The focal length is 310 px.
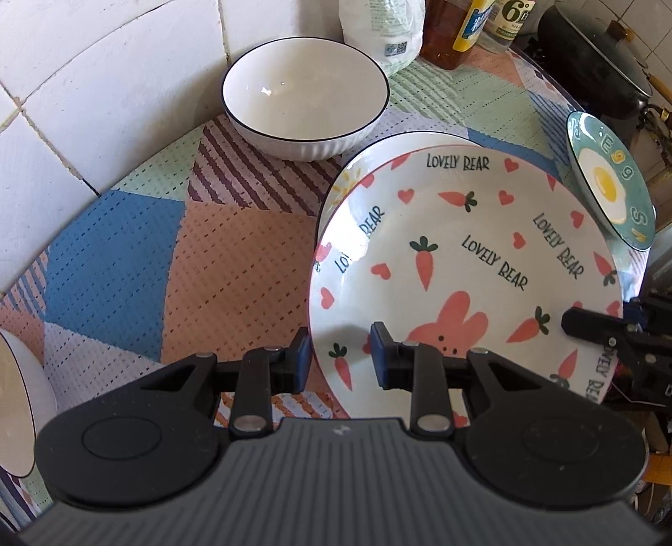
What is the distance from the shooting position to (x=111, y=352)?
0.593 ft

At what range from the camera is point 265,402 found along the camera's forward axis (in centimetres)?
6.8

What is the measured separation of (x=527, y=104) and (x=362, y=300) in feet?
1.16

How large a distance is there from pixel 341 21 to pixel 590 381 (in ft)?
1.10

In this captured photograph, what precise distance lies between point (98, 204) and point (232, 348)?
0.17 m

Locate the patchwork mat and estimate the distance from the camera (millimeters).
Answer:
(125,261), 200 millimeters

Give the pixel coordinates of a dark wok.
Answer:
(596, 55)

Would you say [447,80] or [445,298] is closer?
[445,298]

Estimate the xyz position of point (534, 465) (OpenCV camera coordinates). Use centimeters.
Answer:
(3.7, 3.9, 4.0)

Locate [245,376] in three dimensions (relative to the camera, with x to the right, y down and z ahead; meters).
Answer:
(-0.026, 0.033, 0.081)

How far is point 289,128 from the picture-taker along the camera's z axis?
22.9 centimetres

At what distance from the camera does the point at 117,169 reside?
0.687 ft

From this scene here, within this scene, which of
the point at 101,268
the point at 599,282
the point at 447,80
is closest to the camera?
the point at 599,282

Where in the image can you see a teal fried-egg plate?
[608, 180]

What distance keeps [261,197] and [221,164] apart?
0.05 metres

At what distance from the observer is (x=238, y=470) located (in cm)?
4.5

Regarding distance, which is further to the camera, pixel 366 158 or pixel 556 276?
pixel 366 158

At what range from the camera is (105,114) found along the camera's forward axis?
160 millimetres

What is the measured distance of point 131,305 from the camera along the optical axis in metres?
0.19

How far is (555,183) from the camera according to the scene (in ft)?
0.56
